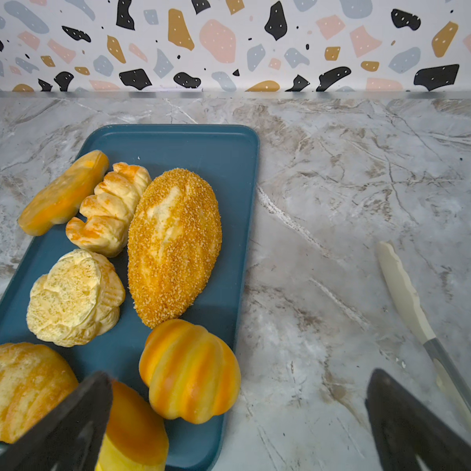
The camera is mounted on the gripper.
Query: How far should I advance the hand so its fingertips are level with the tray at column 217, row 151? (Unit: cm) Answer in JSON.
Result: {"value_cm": 32.5}
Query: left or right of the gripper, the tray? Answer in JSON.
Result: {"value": "left"}
